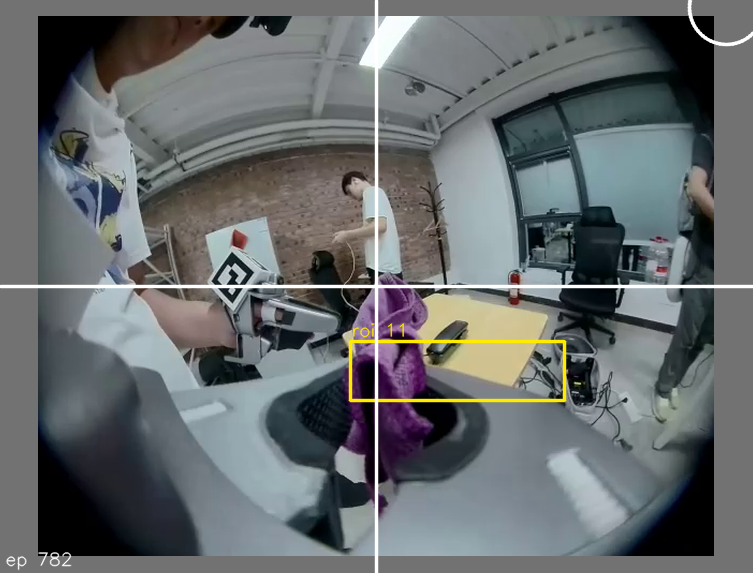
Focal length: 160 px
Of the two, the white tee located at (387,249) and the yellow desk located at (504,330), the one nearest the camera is the yellow desk.
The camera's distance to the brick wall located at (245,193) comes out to 1.39m.
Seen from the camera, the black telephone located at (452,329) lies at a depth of 0.44m.
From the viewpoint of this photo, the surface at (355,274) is 2.08m away.
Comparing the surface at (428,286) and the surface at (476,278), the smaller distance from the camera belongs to the surface at (428,286).
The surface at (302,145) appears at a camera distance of 1.51m.
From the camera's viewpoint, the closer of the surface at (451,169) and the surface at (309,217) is the surface at (309,217).
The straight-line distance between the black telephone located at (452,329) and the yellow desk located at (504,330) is 0.22m.
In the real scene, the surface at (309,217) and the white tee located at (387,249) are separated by 1.21m, point to point.
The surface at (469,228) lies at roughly 2.19m from the camera.
